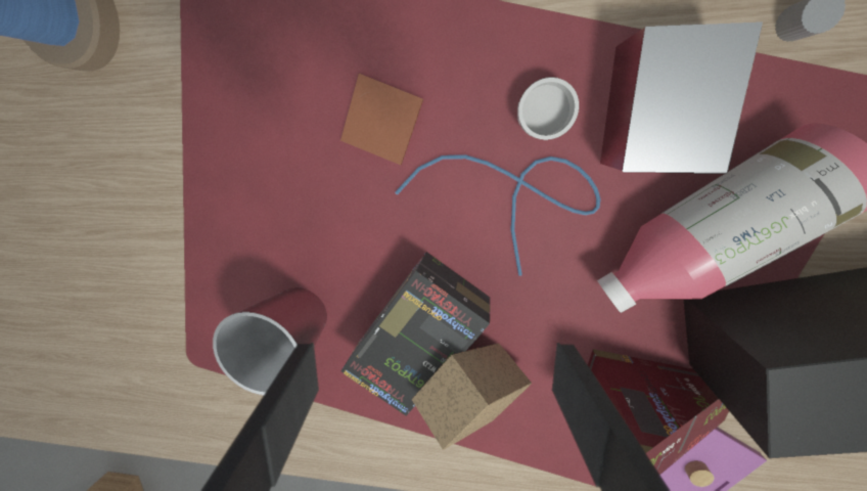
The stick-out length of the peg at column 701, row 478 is 0.4 in.
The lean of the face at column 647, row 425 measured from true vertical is 0°.
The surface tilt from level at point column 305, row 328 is 81°.
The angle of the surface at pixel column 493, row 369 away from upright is 0°.
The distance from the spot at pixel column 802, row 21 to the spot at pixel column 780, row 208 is 4.8 in.
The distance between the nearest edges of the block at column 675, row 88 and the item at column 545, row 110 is 1.0 in.
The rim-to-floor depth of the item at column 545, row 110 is 0.7 in.
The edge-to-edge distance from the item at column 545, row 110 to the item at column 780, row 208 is 3.7 in.
